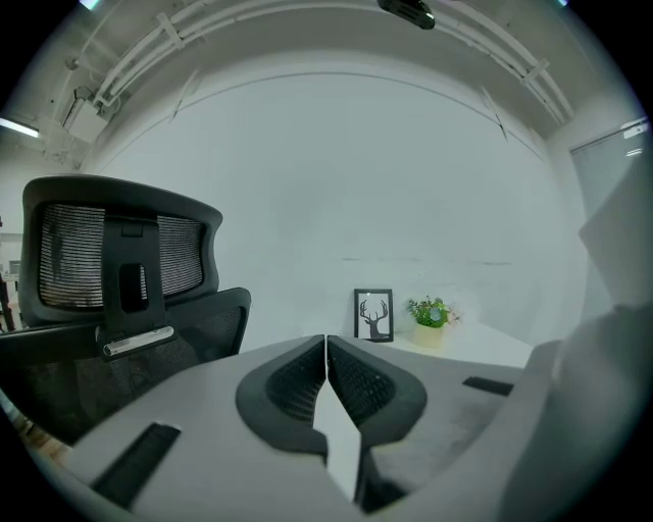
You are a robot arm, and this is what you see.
- How far away from the viewer does the spot at pixel (264, 230) sit, in m?
= 0.595
- What depth does the camera see the spot at pixel (290, 240) at, in m?
= 0.592
- Verify: the spot at pixel (268, 184) has smaller depth from the camera than the spot at pixel (188, 265).
= No
- Estimate depth: the spot at pixel (427, 277). I need it in m.
= 0.578
- I'd like to know the distance between the spot at pixel (290, 240) and the spot at pixel (188, 265). I need it in m.
= 0.408
- Find the distance between the spot at pixel (339, 255) and the camera. I need it in m.
= 0.588
